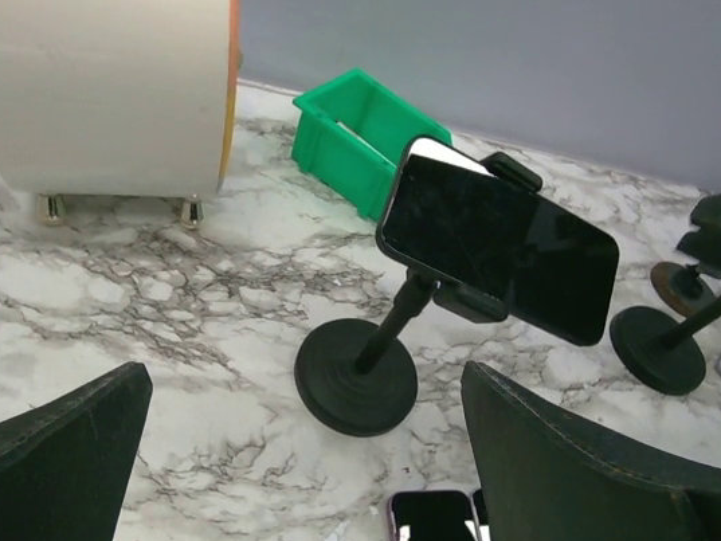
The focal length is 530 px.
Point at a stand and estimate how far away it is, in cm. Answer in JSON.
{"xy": [356, 375], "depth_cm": 45.4}
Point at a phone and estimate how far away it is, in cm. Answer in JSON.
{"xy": [466, 227], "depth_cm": 27.4}
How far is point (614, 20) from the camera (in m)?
0.645
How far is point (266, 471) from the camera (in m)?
0.405
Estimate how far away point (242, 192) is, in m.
0.569
